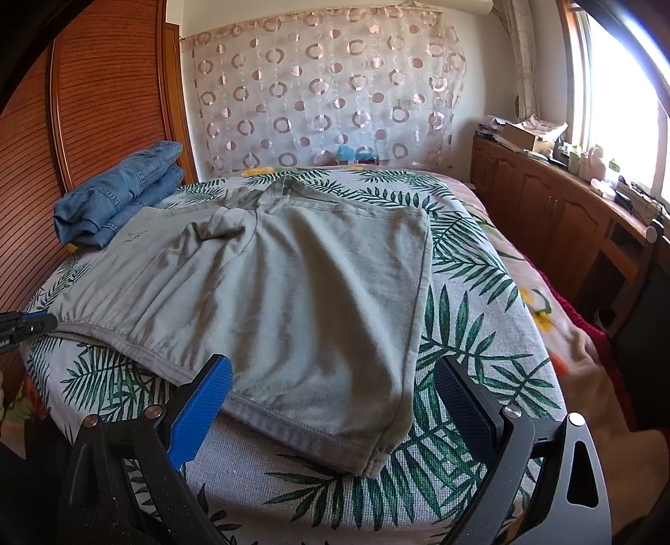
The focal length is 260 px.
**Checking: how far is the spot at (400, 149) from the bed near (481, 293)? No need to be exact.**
~88 inches

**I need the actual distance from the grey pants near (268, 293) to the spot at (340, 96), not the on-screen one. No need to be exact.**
~90 inches

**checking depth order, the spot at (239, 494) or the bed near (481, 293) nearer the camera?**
the spot at (239, 494)

